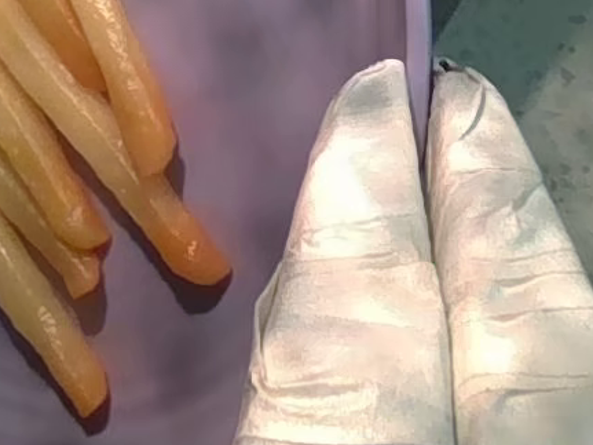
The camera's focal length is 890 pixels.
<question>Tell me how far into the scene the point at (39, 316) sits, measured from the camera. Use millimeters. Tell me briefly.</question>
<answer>180 mm, roughly.</answer>
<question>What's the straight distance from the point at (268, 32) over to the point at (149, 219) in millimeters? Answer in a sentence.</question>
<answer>I'd say 43 mm.</answer>
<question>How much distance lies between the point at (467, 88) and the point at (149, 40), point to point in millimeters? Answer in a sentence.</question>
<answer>I get 79 mm.</answer>
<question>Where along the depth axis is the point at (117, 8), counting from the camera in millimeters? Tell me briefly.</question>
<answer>Looks like 168 mm.</answer>
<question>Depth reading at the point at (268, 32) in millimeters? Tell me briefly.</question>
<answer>Roughly 158 mm from the viewpoint.</answer>
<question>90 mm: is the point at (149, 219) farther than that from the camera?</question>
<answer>Yes</answer>
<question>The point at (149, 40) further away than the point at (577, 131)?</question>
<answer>No</answer>
